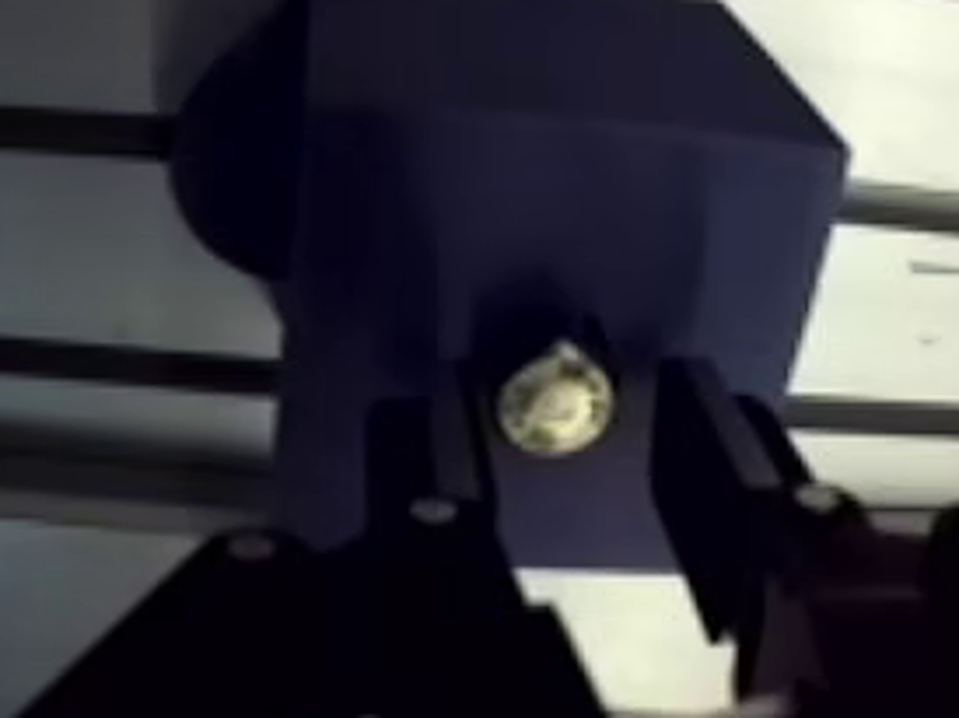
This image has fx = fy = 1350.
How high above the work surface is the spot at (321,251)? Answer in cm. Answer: 7.2 cm
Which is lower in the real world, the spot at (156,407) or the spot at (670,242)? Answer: the spot at (156,407)
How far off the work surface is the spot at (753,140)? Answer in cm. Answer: 7.1 cm
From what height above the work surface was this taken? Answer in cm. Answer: 22.8 cm
